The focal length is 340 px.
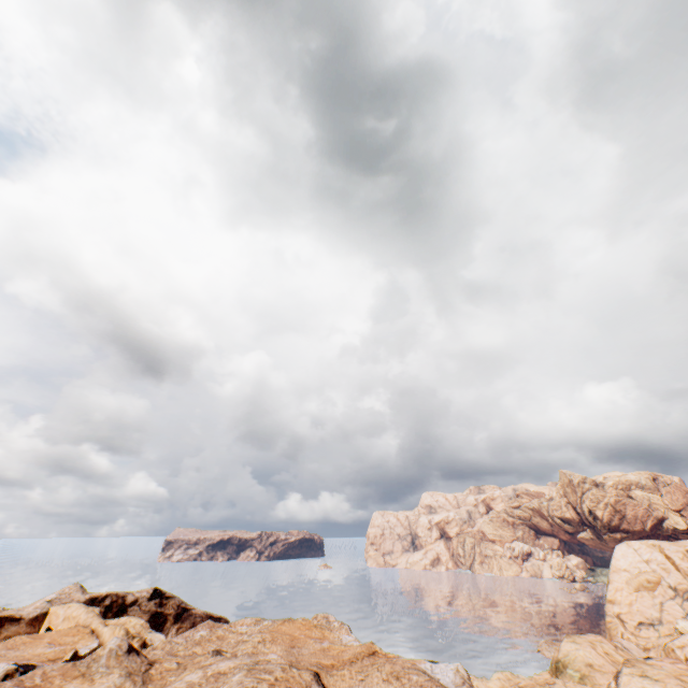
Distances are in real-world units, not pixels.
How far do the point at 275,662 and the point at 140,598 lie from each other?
58.0 meters

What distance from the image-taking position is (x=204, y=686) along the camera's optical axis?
27.4 meters

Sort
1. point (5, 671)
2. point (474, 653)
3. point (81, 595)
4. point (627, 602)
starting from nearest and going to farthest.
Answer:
point (5, 671)
point (81, 595)
point (474, 653)
point (627, 602)

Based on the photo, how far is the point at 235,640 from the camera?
40625mm

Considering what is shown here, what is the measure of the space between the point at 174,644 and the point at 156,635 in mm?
18421

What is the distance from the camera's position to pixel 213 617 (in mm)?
76812

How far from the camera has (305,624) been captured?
4106 centimetres

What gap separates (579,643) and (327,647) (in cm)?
3336

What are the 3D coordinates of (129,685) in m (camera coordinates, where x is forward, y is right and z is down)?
(29.22, -18.22, 28.99)

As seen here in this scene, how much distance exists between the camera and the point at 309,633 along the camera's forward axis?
39094 mm

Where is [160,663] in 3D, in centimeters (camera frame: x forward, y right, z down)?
(3325, -1772, 3091)

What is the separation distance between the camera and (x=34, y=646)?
4209 centimetres

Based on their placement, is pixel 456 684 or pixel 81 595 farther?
pixel 81 595

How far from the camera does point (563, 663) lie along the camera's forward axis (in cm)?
4216

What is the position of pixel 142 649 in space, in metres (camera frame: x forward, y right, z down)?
(49.69, -29.11, 44.18)

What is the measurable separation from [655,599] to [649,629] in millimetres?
5674

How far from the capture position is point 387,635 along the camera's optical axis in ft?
250

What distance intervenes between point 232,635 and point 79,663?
17026 mm

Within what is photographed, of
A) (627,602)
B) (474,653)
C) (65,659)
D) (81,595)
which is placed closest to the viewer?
(65,659)

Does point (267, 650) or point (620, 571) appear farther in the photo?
point (620, 571)

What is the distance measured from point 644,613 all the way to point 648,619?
1.12 m

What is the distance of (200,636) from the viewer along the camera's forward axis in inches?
1678
